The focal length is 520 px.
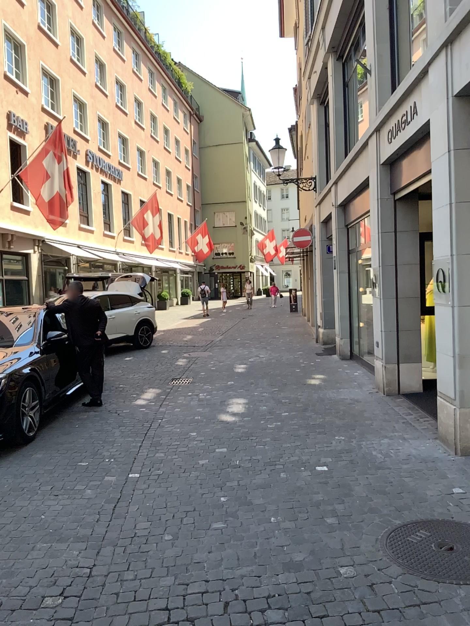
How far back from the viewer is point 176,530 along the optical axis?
345cm

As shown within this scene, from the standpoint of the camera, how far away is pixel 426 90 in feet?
16.4

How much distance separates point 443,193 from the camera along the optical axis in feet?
15.1

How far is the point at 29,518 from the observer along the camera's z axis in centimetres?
373

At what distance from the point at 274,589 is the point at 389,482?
1.64 m

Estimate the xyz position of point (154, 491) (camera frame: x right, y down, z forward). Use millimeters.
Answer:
(-648, 1430, 4148)

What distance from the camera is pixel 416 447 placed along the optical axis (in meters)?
4.78

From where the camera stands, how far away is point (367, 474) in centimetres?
422

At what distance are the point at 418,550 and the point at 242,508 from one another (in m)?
1.23

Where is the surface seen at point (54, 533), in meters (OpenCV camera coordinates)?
(-1.22, 1.48, 3.49)

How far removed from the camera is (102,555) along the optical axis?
3.19m

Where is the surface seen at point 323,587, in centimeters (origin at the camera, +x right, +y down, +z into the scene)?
(45, 144, 273)

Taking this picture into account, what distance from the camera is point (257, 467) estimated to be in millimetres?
4543

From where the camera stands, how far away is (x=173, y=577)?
2.91 m
